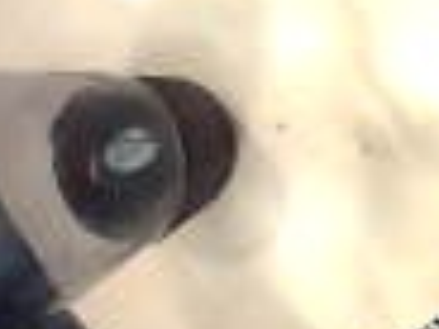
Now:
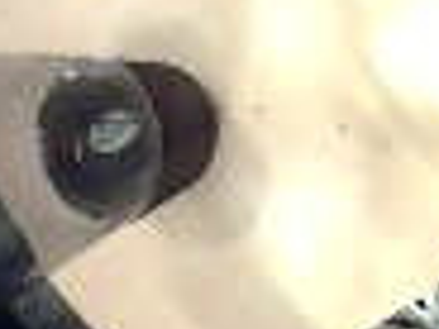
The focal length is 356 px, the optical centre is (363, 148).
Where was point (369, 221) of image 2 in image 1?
[388, 240]
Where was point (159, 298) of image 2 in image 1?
[171, 316]
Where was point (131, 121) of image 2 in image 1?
[149, 140]
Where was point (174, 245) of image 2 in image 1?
[187, 263]
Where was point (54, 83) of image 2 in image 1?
[68, 99]
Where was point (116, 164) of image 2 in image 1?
[134, 184]
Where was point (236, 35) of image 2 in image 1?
[253, 51]
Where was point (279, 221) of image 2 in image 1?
[295, 240]
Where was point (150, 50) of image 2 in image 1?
[166, 64]
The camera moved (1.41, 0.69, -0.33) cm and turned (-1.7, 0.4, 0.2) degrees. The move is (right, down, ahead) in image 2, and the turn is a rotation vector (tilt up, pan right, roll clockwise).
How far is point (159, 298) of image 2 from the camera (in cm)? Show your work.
In image 1: (171, 316)
Lens distortion: too large to triangulate
Estimated depth: about 32.4 cm
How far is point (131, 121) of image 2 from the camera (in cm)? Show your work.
In image 1: (149, 140)
Lens distortion: too large to triangulate
Estimated depth: about 17.8 cm
